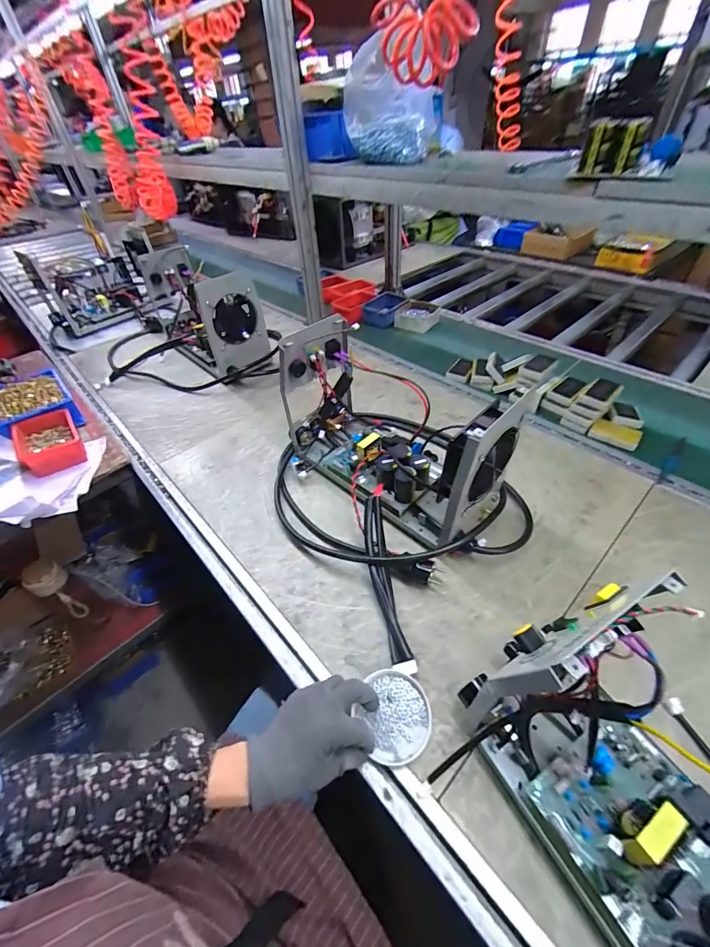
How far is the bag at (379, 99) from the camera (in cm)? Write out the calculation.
Edge pixels: (379, 31), (379, 163)
Physical size ~ 26.5 cm
Size in the image = 163 - 31 = 132 px
Focal length ~ 360 px
Depth = focal length * physical size / size in the image = 360 * 26.5 / 132 = 72.3 cm
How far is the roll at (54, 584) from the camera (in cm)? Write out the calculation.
Edge pixels: (22, 571), (89, 610)
Physical size ~ 18.6 cm
Size in the image = sqrt((89 - 22)**2 + (610 - 571)**2) = 78 px
Depth = focal length * physical size / size in the image = 360 * 18.6 / 78 = 85.8 cm
